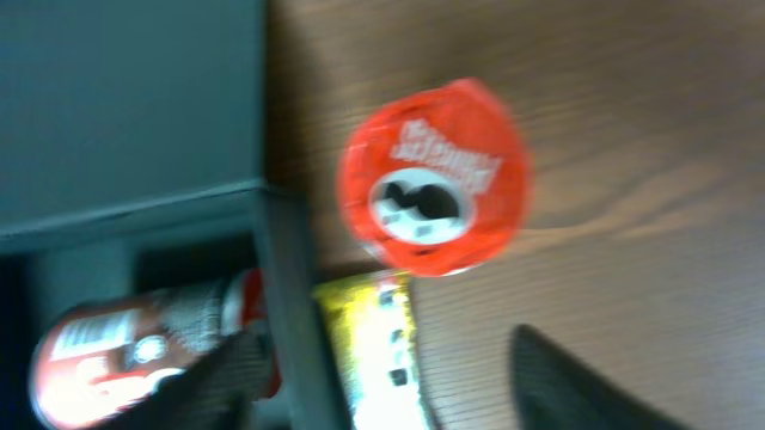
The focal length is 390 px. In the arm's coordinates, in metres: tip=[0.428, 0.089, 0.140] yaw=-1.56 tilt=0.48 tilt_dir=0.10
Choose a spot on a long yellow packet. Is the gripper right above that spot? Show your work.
Long yellow packet: pixel (365, 303)
Going straight down, the gripper lands at: (390, 284)
Gap right in the picture ≈ -0.014 m
Gap up in the picture ≈ -0.011 m
Picture right, in the arm's axes = (cos(yaw), sin(yaw)) = (cos(-1.56), sin(-1.56)) = (0.011, -1.000)
Picture up, in the arm's axes = (-sin(yaw), cos(yaw)) = (1.000, 0.011)
Move = gap right × picture right + gap up × picture up = -0.014 × (0.011, -1.000) + (-0.011) × (1.000, 0.011) = (-0.011, 0.014) m
Target = tip + move = (0.428, 0.089) + (-0.011, 0.014) = (0.417, 0.103) m
Distance to move = √((-0.011)² + 0.014²) = 0.018 m
Lined up (within 0.02 m)? 0.018 < 0.02, so yes
